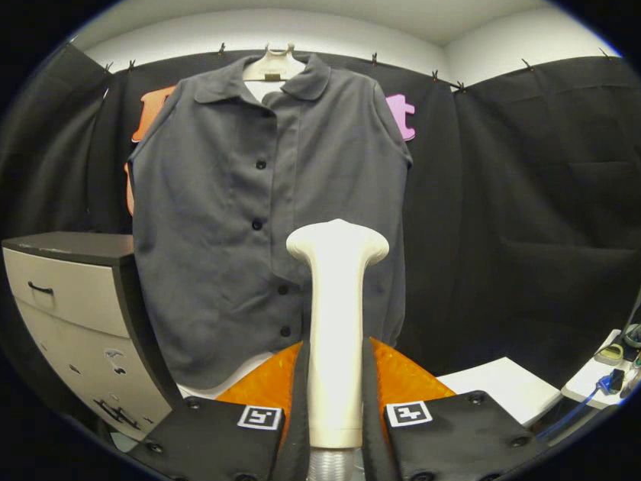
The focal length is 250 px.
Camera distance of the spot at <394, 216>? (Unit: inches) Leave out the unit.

13.6

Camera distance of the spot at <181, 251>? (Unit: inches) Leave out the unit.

13.0

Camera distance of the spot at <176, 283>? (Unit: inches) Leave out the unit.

12.7

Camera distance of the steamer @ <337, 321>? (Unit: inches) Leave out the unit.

5.3

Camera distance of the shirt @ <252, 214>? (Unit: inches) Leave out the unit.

13.6

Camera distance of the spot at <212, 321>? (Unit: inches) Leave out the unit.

13.2

